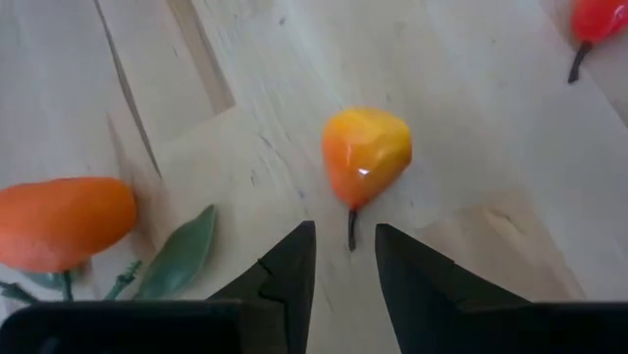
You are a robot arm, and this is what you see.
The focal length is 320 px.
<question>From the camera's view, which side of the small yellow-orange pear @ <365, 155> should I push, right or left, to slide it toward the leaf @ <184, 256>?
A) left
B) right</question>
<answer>B</answer>
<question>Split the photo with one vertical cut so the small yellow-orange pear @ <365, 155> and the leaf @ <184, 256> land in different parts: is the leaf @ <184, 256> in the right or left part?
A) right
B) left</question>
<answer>B</answer>
